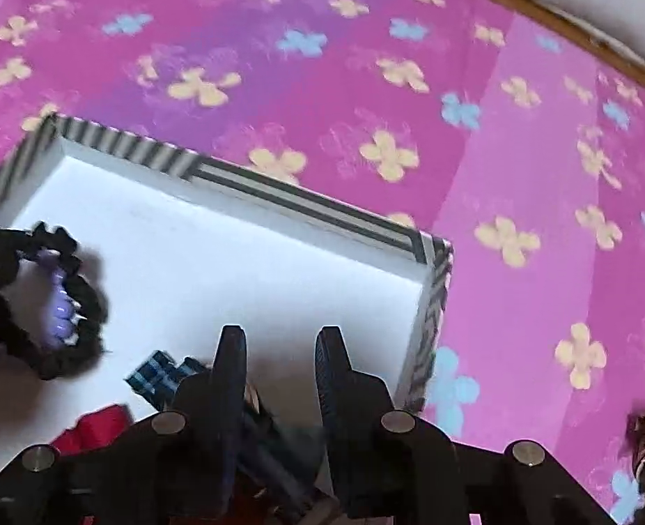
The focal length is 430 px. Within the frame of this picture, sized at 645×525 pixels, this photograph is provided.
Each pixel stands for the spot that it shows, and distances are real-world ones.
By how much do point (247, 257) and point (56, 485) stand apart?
153 millimetres

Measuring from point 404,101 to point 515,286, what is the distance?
150mm

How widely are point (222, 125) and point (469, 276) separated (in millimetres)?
170

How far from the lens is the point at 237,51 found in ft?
0.95

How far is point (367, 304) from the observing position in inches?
7.99

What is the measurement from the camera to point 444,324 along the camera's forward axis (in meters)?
0.21

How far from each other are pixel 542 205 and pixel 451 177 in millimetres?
70

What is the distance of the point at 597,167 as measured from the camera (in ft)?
0.96

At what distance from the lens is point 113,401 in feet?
0.53

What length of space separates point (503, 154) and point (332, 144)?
0.12 metres

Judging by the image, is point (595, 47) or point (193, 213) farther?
point (595, 47)

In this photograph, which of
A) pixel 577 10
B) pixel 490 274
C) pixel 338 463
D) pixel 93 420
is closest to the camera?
pixel 338 463

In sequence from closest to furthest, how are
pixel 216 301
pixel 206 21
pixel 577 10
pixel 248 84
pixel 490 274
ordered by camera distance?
pixel 216 301 < pixel 490 274 < pixel 248 84 < pixel 206 21 < pixel 577 10

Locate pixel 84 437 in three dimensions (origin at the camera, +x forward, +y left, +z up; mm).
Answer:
(140, 90, -71)

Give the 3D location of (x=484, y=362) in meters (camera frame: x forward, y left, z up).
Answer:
(0.201, -0.082, -0.050)

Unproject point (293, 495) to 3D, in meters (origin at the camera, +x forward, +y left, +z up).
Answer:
(0.138, 0.008, -0.083)

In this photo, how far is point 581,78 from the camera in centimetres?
36.7

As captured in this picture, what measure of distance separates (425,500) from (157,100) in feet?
0.90

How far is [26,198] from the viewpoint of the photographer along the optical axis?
0.643ft

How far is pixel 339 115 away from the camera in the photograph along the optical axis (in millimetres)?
269

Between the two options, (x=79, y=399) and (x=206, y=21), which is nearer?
(x=79, y=399)

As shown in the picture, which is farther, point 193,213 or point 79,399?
point 193,213

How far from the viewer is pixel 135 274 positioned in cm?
19.1
